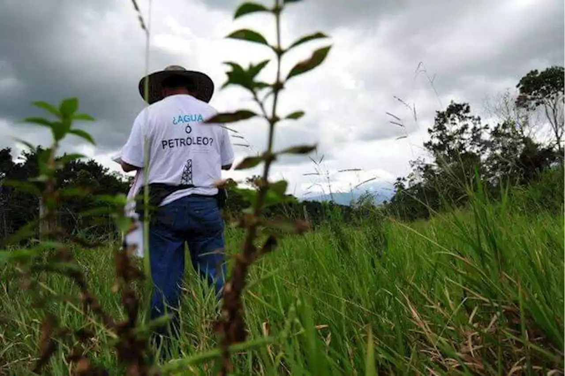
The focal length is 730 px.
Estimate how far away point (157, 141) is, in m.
3.778
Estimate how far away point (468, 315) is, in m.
2.388
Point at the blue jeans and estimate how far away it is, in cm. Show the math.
Pixel: (171, 252)
Opposite edges: (158, 341), (201, 196)
Apparent span = sqrt((201 - 158)^2 + (341 - 196)^2) = 151 px
Real span ≈ 77.6 cm
Depth = focal length * real span / apparent span = 730 * 77.6 / 151 = 375.2 cm
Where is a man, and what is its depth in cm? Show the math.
Pixel: (188, 169)
Opposite edges: (177, 66), (177, 335)
Apparent span = 335 - 66 = 269 px
Real span ≈ 139.9 cm
Depth = focal length * real span / apparent span = 730 * 139.9 / 269 = 379.7 cm
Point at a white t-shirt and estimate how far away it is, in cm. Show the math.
Pixel: (180, 145)
Opposite edges: (137, 115), (221, 173)
Apparent span = sqrt((221 - 137)^2 + (173 - 115)^2) = 102 px
Real span ≈ 52.9 cm
Depth = focal length * real span / apparent span = 730 * 52.9 / 102 = 378.6 cm
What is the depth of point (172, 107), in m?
3.820
